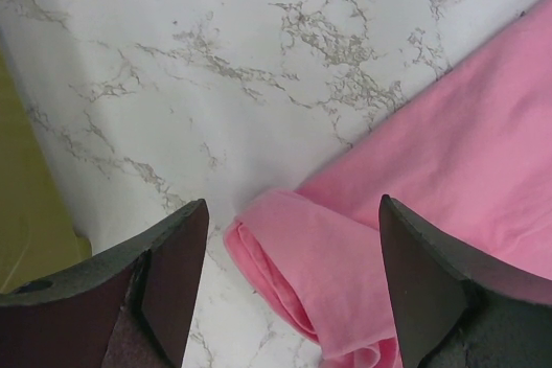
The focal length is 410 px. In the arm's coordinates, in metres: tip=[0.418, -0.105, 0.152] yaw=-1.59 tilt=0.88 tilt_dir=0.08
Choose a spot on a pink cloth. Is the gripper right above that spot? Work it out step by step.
Pink cloth: at (506, 154)
Spot straight below the gripper: (315, 184)
Offset right in the picture ≈ 0.124 m
Offset up in the picture ≈ 0.020 m
Picture right, in the arm's axes = (cos(yaw), sin(yaw)) = (cos(-1.59), sin(-1.59)) = (-0.019, -1.000)
Picture up, in the arm's axes = (-sin(yaw), cos(yaw)) = (1.000, -0.019)
Move = offset right * picture right + offset up * picture up = 0.124 * (-0.019, -1.000) + 0.020 * (1.000, -0.019) = (0.018, -0.124) m
Goal = tip + move = (0.418, -0.105) + (0.018, -0.124) = (0.436, -0.229) m
Distance to move = sqrt(0.018^2 + (-0.124)^2) = 0.125 m
Lined up (within 0.02 m)? 0.125 >= 0.02, so no
